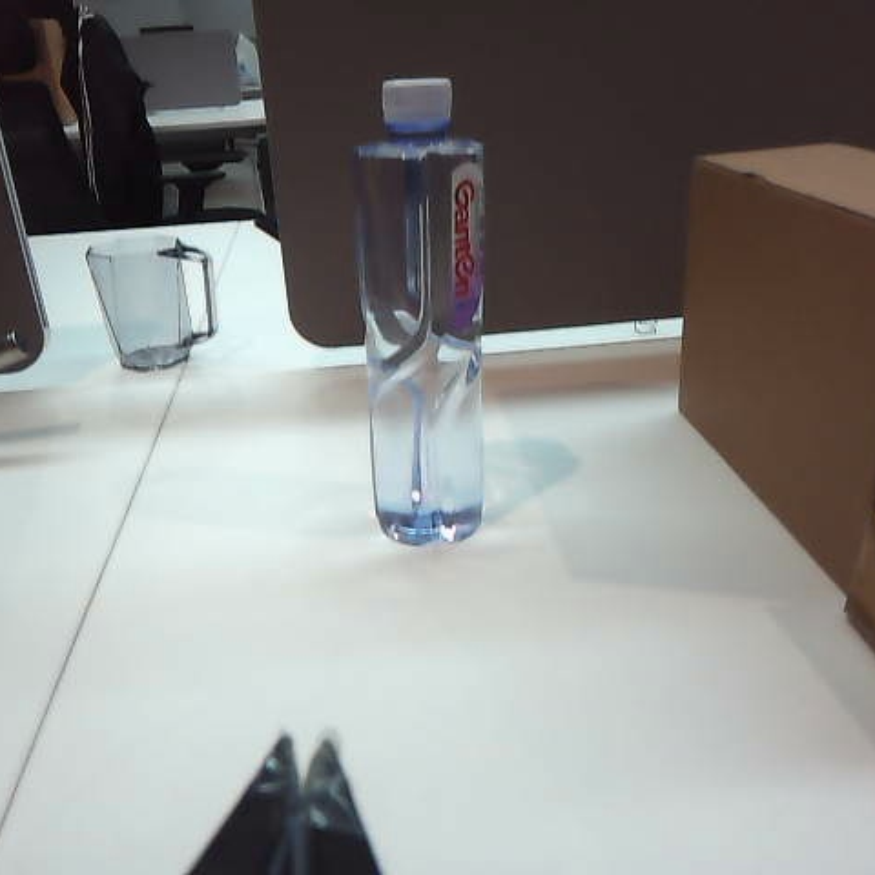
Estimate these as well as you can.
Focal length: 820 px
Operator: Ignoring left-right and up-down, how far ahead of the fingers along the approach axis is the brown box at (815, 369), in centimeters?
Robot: 30.5 centimetres
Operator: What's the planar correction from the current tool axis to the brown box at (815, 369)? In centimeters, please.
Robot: right by 21.4 centimetres; down by 8.5 centimetres
